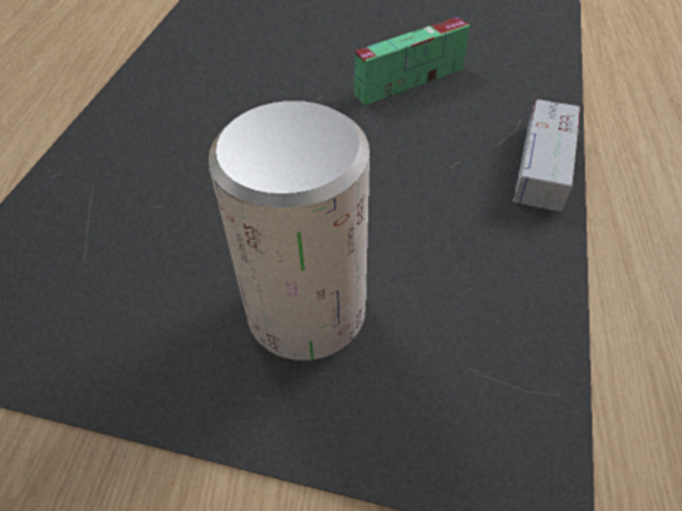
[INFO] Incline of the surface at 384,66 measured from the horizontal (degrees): 90°
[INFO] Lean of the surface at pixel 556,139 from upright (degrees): 90°
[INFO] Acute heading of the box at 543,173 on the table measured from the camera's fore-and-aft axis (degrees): 19°
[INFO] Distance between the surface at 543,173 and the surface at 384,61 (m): 0.150 m
